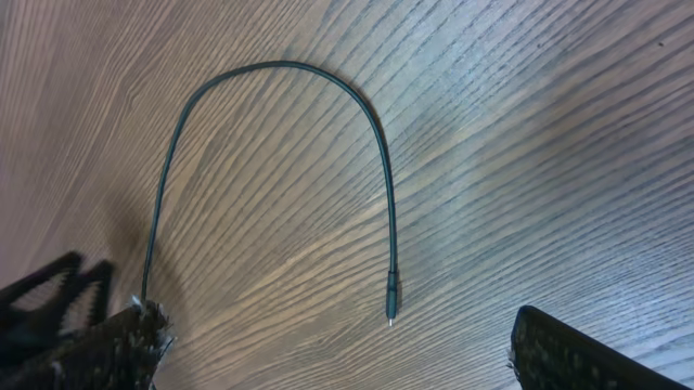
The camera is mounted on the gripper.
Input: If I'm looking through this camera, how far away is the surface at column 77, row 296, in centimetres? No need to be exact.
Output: 29 centimetres
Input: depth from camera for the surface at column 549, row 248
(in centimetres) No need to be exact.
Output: 21 centimetres
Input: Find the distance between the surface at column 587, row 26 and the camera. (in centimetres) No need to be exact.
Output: 18 centimetres
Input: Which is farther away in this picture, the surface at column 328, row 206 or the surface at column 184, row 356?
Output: the surface at column 184, row 356
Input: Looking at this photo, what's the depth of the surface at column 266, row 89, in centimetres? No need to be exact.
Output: 26 centimetres
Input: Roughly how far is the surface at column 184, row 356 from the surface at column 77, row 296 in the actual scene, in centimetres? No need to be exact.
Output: 16 centimetres
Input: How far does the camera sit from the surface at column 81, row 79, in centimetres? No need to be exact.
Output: 34 centimetres
